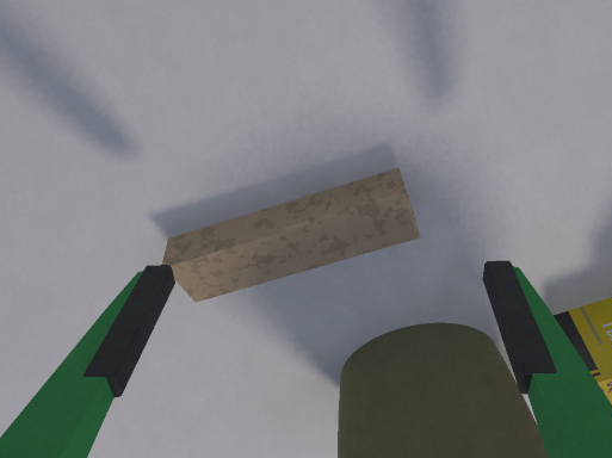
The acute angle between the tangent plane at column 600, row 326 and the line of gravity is 0 deg.
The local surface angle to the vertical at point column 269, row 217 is 0 deg.
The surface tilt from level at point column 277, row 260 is 0 deg.
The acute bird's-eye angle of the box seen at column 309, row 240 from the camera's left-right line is 21 deg.
